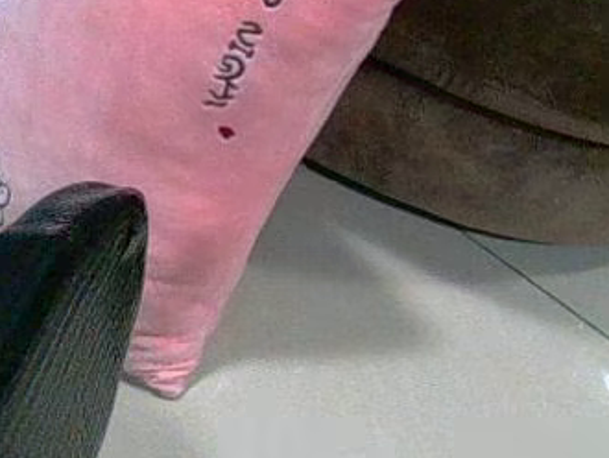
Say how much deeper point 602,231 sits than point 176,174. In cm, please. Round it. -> 22
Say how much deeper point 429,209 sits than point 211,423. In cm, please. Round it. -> 13
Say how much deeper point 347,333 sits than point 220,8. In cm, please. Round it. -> 25
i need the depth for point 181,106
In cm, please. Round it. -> 44
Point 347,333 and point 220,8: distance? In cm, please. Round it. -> 33
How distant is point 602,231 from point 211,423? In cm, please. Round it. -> 39
